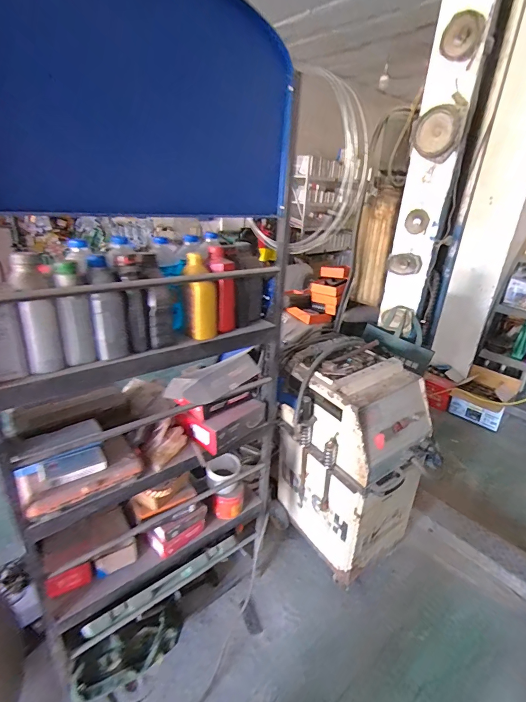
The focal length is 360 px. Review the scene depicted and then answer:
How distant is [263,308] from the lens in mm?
1136

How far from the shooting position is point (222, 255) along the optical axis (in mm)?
950

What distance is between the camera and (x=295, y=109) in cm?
88.7

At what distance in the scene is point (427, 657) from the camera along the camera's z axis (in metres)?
1.348

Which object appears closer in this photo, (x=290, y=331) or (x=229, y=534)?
(x=229, y=534)

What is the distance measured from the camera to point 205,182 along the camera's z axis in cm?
103.8

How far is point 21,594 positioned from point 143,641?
24.11 inches

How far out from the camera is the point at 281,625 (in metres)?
1.421

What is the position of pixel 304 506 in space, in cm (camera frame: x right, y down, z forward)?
(18.8, 69.6, 159.9)

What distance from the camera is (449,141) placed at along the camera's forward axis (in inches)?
51.62

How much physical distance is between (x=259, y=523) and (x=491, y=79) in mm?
1934

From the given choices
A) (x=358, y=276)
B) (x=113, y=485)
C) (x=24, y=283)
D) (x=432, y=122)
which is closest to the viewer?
(x=24, y=283)

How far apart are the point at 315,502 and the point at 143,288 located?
1174 mm

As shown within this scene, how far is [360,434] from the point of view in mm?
1193

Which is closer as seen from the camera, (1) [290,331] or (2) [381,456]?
(2) [381,456]

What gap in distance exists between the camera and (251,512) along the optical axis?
132.6cm

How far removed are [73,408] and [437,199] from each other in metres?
1.533

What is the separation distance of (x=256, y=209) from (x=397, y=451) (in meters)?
0.983

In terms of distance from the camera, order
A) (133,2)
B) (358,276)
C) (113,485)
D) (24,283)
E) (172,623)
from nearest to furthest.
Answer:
(133,2) < (24,283) < (113,485) < (172,623) < (358,276)

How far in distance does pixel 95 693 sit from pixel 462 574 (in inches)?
60.67

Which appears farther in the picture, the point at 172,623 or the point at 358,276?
the point at 358,276

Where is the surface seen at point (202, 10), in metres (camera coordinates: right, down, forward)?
(-0.111, -0.624, 0.655)

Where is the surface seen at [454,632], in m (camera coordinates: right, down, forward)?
(0.773, 1.134, 1.437)
